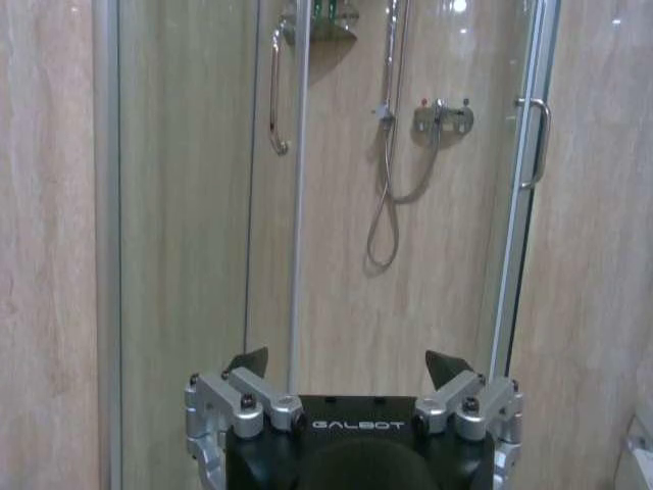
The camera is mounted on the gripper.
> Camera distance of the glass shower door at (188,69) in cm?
Around 82.1 centimetres.
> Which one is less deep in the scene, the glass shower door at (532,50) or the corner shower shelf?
The glass shower door, by the look of it.
